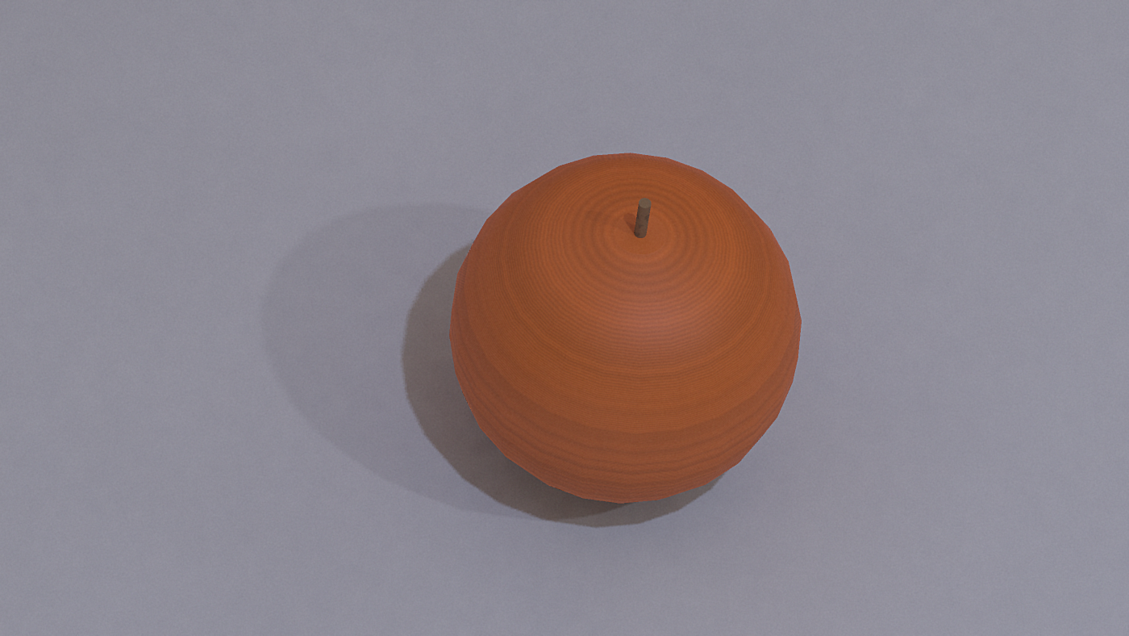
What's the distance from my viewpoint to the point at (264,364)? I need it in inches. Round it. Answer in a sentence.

The point at (264,364) lies at roughly 33 in from the camera.

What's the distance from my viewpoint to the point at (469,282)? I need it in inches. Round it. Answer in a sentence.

The point at (469,282) lies at roughly 31 in from the camera.

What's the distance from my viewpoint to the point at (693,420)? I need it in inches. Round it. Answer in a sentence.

The point at (693,420) lies at roughly 31 in from the camera.

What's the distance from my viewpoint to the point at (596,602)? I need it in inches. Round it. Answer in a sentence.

The point at (596,602) lies at roughly 32 in from the camera.

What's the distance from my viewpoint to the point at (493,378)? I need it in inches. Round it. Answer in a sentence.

The point at (493,378) lies at roughly 31 in from the camera.

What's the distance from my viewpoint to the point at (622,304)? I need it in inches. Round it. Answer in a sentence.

The point at (622,304) lies at roughly 30 in from the camera.

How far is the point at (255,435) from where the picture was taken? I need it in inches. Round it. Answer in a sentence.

As far as I can tell, the point at (255,435) is 33 in from the camera.

